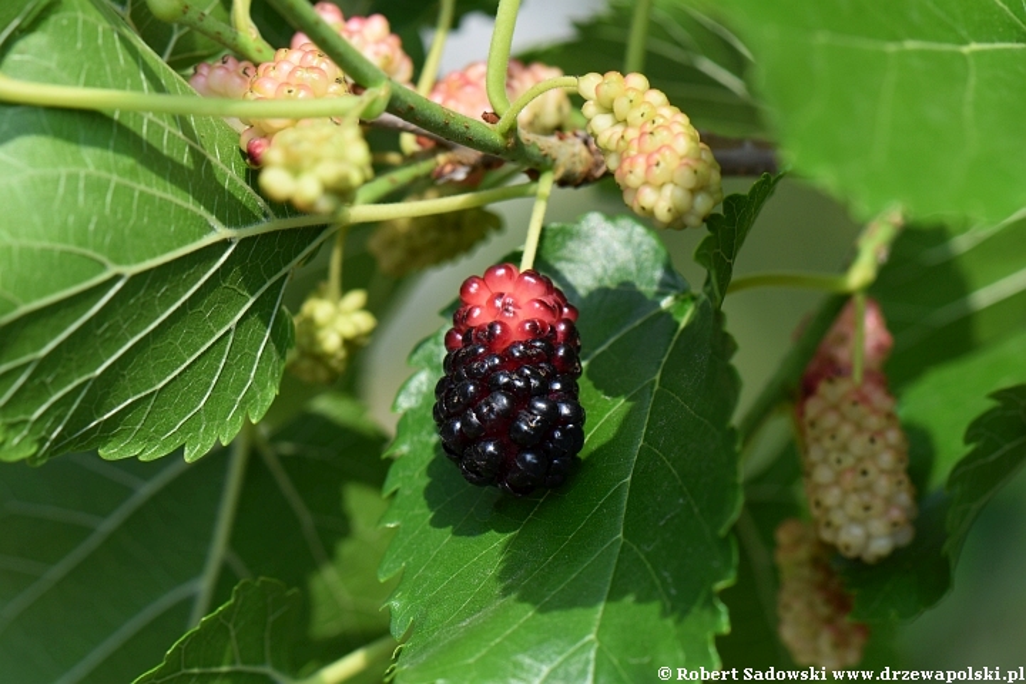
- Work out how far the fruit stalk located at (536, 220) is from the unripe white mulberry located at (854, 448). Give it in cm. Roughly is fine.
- Around 4 centimetres
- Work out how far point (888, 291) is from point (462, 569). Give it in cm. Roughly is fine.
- Around 9 centimetres
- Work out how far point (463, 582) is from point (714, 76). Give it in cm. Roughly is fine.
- Around 9 centimetres
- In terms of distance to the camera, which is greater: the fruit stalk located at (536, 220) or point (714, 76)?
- Point (714, 76)
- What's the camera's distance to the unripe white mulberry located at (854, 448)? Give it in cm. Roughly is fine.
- Around 15 centimetres
